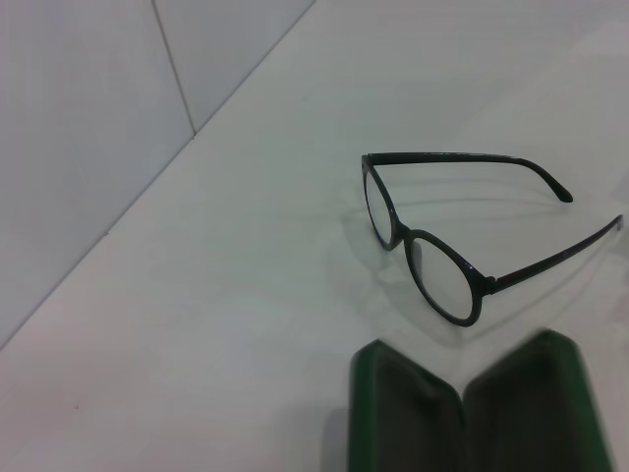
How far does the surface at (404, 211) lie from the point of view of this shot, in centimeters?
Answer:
43.5 cm from the camera.
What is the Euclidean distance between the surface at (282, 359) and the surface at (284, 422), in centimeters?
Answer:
My estimate is 4.1 cm.
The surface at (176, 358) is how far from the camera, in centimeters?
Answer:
The depth is 36.2 cm.
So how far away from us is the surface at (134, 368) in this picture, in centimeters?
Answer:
The camera is 36.1 cm from the surface at (134, 368).
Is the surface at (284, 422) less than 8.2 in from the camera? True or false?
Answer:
false
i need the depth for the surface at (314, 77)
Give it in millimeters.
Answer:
610 mm.
